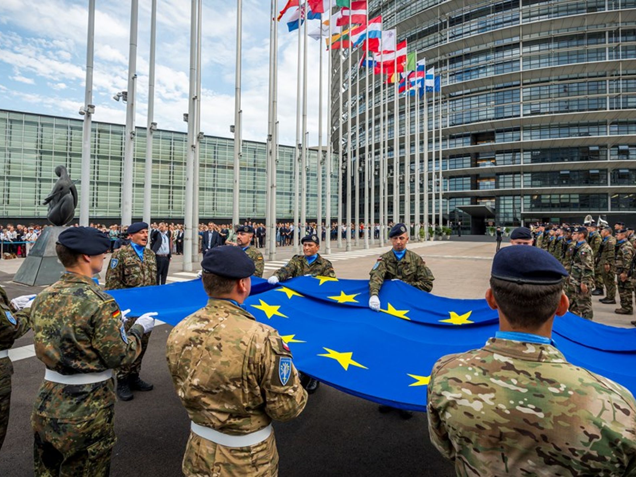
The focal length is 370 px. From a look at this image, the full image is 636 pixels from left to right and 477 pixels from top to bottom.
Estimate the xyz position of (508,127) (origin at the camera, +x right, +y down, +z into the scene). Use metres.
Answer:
(26.85, -15.61, 51.07)

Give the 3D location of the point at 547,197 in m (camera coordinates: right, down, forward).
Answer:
(31.20, -5.54, 48.99)

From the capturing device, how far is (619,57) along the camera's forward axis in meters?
44.7

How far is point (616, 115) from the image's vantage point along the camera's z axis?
44.5m

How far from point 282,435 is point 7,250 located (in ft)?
82.0

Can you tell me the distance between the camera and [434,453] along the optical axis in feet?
11.3

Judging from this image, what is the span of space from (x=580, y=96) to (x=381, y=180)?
34.0m

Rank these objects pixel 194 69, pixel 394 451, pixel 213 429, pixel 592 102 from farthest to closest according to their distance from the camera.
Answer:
pixel 592 102, pixel 194 69, pixel 394 451, pixel 213 429

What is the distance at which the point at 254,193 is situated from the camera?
4491 cm

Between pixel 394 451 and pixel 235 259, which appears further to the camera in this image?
pixel 394 451

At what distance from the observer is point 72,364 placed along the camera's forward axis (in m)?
2.48

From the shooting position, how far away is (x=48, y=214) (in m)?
12.7

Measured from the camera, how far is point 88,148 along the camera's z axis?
12.9 m

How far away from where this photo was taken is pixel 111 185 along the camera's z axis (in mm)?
37526

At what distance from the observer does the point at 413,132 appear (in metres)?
57.1

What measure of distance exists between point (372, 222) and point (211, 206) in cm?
1908

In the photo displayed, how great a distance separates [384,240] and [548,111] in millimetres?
31697

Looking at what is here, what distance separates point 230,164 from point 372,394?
42.2 metres

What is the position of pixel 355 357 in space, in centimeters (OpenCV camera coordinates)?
(35, 109, 342)

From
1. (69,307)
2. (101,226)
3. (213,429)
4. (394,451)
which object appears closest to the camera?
(213,429)

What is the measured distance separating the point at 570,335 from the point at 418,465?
198 cm

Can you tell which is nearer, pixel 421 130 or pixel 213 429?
pixel 213 429

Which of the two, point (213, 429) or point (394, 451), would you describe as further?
point (394, 451)
